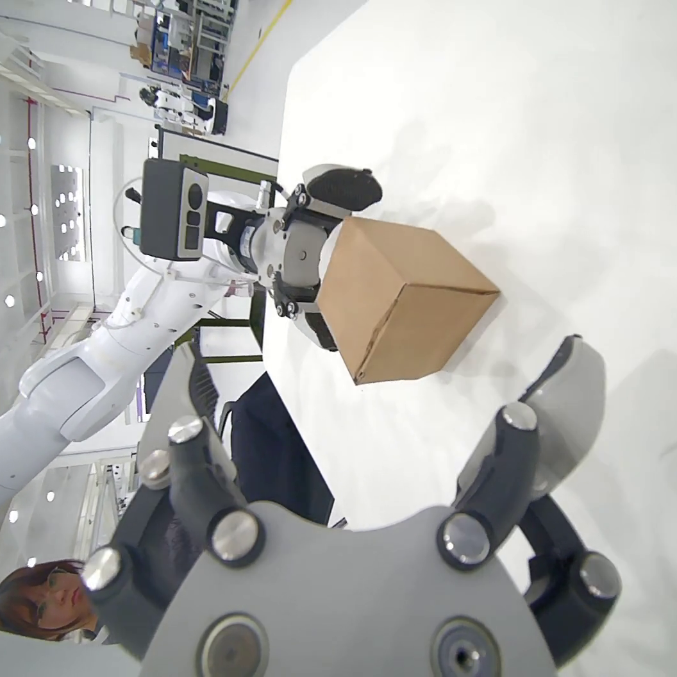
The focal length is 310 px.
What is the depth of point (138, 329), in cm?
34.7
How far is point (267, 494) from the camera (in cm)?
69.4
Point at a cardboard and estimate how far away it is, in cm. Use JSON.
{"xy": [400, 299], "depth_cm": 16.6}
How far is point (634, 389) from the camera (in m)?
0.138
